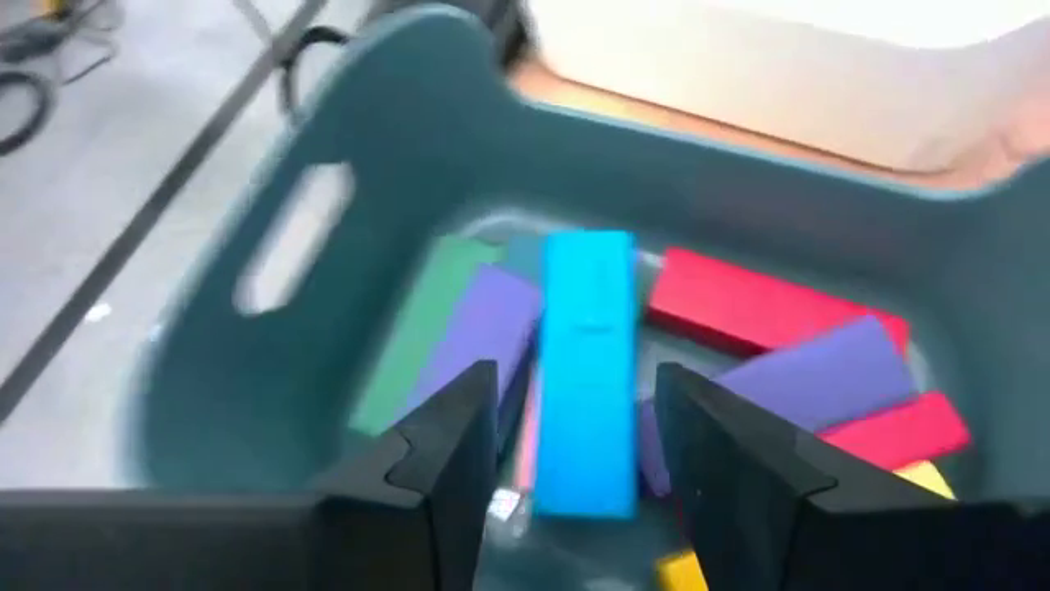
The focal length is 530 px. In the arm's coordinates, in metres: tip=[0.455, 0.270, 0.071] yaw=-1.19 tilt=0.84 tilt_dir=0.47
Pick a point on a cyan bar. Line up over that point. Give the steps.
Cyan bar: pixel (589, 370)
Where the gripper would land: (581, 421)
Gap right in the picture ≈ 0.003 m
Gap up in the picture ≈ 0.013 m
Picture right, in the arm's axes = (cos(yaw), sin(yaw)) = (cos(-1.19), sin(-1.19)) = (0.372, -0.928)
Picture up, in the arm's axes = (-sin(yaw), cos(yaw)) = (0.928, 0.372)
Move = gap right × picture right + gap up × picture up = 0.003 × (0.372, -0.928) + 0.013 × (0.928, 0.372) = (0.013, 0.002) m
Goal = tip + move = (0.455, 0.270) + (0.013, 0.002) = (0.468, 0.272) m
Distance to move = √(0.013² + 0.002²) = 0.013 m
Already lined up (within 0.02 m)? 0.013 < 0.02, so yes
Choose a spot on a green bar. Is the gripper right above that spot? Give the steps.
Green bar: pixel (424, 312)
Where the gripper would land: (581, 421)
Gap right in the picture ≈ -0.050 m
Gap up in the picture ≈ 0.046 m
Picture right, in the arm's axes = (cos(yaw), sin(yaw)) = (cos(-1.19), sin(-1.19)) = (0.372, -0.928)
Picture up, in the arm's axes = (-sin(yaw), cos(yaw)) = (0.928, 0.372)
Move = gap right × picture right + gap up × picture up = -0.050 × (0.372, -0.928) + 0.046 × (0.928, 0.372) = (0.024, 0.064) m
Goal = tip + move = (0.455, 0.270) + (0.024, 0.064) = (0.479, 0.334) m
Distance to move = √(0.024² + 0.064²) = 0.068 m
Lined up (within 0.02 m)? 0.068 ≥ 0.02, so no
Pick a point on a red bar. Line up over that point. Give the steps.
Red bar: pixel (747, 304)
Where the gripper would land: (581, 421)
Gap right in the picture ≈ 0.052 m
Gap up in the picture ≈ 0.042 m
Picture right, in the arm's axes = (cos(yaw), sin(yaw)) = (cos(-1.19), sin(-1.19)) = (0.372, -0.928)
Picture up, in the arm's axes = (-sin(yaw), cos(yaw)) = (0.928, 0.372)
Move = gap right × picture right + gap up × picture up = 0.052 × (0.372, -0.928) + 0.042 × (0.928, 0.372) = (0.058, -0.033) m
Goal = tip + move = (0.455, 0.270) + (0.058, -0.033) = (0.513, 0.237) m
Distance to move = √(0.058² + (-0.033)²) = 0.067 m
Already lined up (within 0.02 m)? 0.067 ≥ 0.02, so no
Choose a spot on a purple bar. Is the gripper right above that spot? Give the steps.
Purple bar: pixel (478, 335)
Where the gripper would land: (581, 421)
Gap right in the picture ≈ -0.028 m
Gap up in the picture ≈ 0.029 m
Picture right, in the arm's axes = (cos(yaw), sin(yaw)) = (cos(-1.19), sin(-1.19)) = (0.372, -0.928)
Picture up, in the arm's axes = (-sin(yaw), cos(yaw)) = (0.928, 0.372)
Move = gap right × picture right + gap up × picture up = -0.028 × (0.372, -0.928) + 0.029 × (0.928, 0.372) = (0.016, 0.037) m
Goal = tip + move = (0.455, 0.270) + (0.016, 0.037) = (0.471, 0.307) m
Distance to move = √(0.016² + 0.037²) = 0.040 m
Lined up (within 0.02 m)? 0.040 ≥ 0.02, so no
